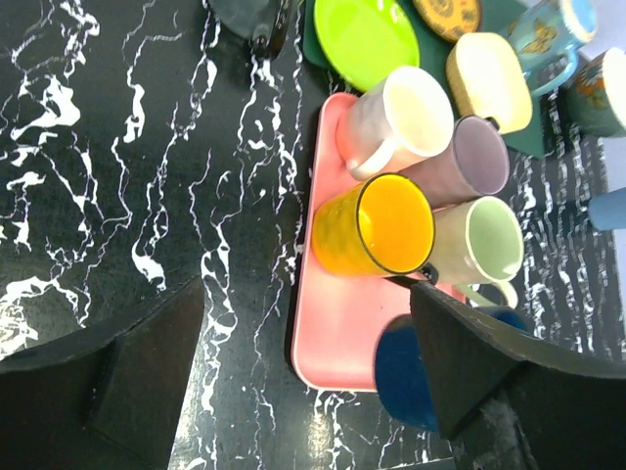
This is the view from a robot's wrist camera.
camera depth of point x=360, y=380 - 37.8 cm.
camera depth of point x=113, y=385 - 7.8 cm.
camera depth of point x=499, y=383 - 8.1 cm.
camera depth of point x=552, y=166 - 63.2 cm.
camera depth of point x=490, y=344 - 8.5 cm.
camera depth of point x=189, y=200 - 32.6 cm.
